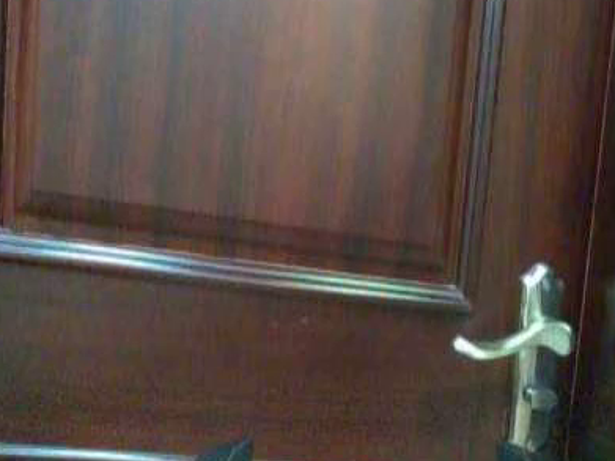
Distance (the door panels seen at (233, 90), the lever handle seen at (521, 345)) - 12.2 inches
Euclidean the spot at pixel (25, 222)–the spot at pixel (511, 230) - 17.3 inches
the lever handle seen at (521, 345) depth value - 17.4 inches
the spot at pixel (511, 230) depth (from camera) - 19.2 inches
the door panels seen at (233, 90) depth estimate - 18.4 inches
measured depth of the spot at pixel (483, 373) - 19.1 inches
